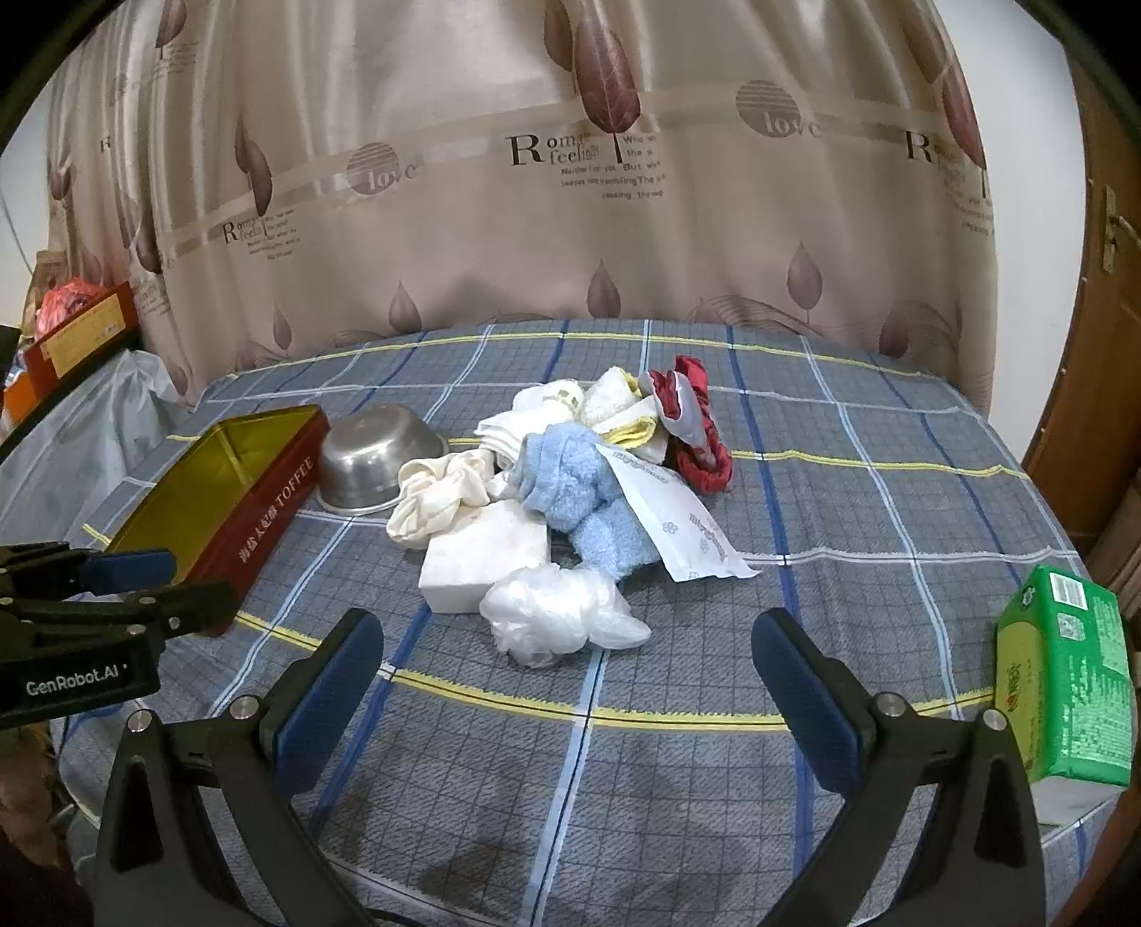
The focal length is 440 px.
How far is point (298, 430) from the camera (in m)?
0.331
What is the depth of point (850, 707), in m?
0.060
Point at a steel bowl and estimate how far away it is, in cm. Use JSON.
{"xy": [366, 448], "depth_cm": 31.6}
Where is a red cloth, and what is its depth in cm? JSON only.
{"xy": [707, 471], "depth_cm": 27.2}
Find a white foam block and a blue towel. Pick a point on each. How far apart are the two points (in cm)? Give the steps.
White foam block: at (497, 539), depth ~ 24.4 cm
Blue towel: at (560, 478), depth ~ 23.9 cm
Offset across the image ~ 5.0 cm
Depth offset = 24.4 - 23.9 = 0.5 cm
Total distance = sqrt(offset across the image**2 + depth offset**2) = sqrt(5.0**2 + 0.5**2) = 5.0 cm
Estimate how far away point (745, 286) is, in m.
0.489
